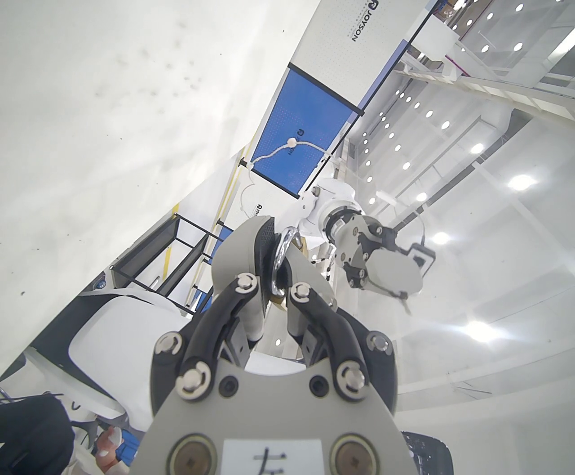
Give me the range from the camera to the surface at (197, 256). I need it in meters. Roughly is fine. 2.4 meters
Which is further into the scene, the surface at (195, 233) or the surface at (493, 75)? the surface at (493, 75)
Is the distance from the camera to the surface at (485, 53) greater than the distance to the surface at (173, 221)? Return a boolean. true
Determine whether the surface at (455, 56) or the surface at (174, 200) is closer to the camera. the surface at (174, 200)
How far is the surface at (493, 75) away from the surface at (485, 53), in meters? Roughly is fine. 1.3 meters
